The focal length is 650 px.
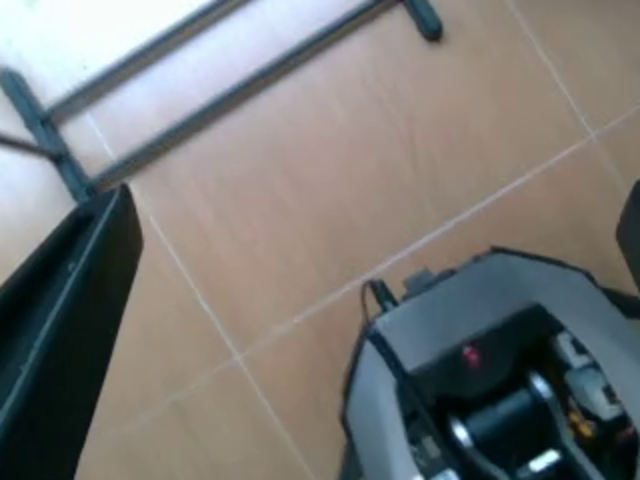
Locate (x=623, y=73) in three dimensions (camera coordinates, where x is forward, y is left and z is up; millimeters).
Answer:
(1243, -585, 326)

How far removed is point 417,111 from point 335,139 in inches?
6.57

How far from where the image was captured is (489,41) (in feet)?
4.09

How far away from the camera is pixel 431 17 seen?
4.038 feet

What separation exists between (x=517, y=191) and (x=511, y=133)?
11.3 cm

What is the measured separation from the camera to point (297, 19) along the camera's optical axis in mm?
1254

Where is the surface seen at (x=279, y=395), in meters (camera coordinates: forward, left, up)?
(1.309, 0.084, -0.306)

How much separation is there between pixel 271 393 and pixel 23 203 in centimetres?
61.1

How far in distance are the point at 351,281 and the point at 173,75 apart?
0.53 meters

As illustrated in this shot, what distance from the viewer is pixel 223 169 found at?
1262mm

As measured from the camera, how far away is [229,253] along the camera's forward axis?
1.27 m

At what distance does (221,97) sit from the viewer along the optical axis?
4.112ft

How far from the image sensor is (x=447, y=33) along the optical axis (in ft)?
4.10

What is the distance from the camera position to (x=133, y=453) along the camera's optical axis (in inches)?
51.74

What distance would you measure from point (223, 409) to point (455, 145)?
69.1 centimetres

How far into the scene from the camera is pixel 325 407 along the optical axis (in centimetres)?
130.6

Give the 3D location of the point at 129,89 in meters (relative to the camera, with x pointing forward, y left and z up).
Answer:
(1.263, 0.372, 0.295)

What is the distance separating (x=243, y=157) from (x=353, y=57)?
287mm
